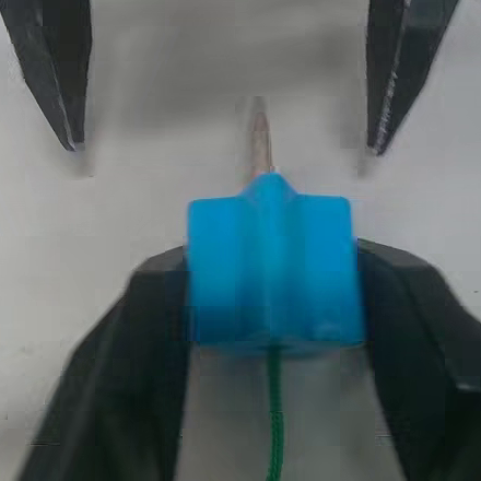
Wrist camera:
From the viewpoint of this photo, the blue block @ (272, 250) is 8 centimeters away.
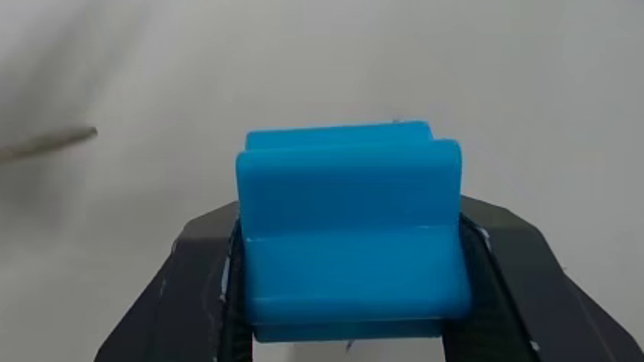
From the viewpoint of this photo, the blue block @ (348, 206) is 8 centimeters away.
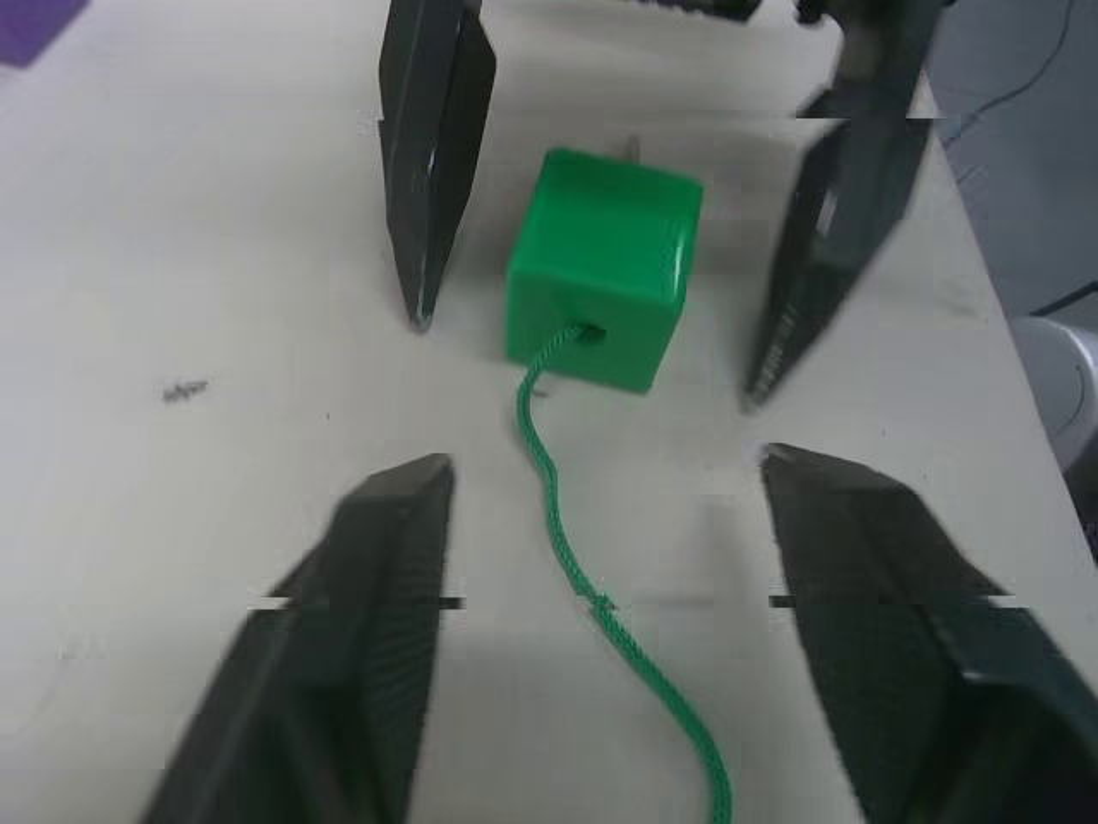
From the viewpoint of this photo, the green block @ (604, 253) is 11 centimeters away.
